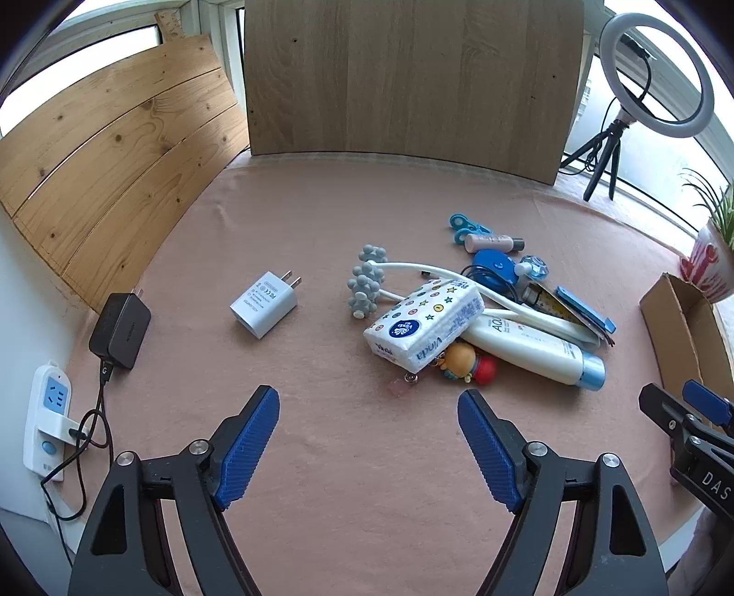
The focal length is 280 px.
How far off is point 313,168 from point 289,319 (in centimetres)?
26.5

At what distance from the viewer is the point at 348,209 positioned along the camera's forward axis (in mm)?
315

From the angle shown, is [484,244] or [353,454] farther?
[484,244]

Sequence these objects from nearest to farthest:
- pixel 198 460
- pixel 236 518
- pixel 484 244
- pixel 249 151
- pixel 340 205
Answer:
pixel 198 460 < pixel 236 518 < pixel 484 244 < pixel 340 205 < pixel 249 151

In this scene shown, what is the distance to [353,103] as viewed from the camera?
0.349 meters

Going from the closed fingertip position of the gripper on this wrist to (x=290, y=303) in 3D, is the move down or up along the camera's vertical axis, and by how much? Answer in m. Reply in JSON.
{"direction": "up", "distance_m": 0.042}

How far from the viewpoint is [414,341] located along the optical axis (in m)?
0.168

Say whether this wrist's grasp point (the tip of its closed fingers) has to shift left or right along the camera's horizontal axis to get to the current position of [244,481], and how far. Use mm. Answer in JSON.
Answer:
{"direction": "left", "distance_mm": 39}

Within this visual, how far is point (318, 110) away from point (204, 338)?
37.6 cm

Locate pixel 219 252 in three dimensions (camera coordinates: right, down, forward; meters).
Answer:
(-0.162, -0.066, 0.274)

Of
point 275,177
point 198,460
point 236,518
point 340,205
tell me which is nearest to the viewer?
point 198,460

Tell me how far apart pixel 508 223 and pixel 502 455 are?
1.057 ft

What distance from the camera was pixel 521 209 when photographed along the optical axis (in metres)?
0.335

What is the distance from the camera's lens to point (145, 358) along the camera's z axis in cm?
20.1

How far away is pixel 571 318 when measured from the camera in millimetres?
222

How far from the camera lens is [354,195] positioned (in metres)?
0.332

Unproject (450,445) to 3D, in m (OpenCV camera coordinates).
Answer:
(0.057, 0.093, 0.176)

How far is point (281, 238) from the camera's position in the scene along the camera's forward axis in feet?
0.935

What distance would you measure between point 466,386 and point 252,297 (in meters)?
0.181

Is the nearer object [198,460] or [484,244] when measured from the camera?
[198,460]

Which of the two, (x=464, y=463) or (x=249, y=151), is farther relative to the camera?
(x=249, y=151)

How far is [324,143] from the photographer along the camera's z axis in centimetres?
39.9

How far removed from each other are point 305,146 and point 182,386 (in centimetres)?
40.3

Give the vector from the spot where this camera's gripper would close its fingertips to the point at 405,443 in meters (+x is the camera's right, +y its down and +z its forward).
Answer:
(0.025, 0.054, 0.047)

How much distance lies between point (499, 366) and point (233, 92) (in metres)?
0.608

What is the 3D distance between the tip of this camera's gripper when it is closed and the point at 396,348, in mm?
46

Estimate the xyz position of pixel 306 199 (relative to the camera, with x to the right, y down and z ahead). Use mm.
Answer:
(-78, -141, 326)
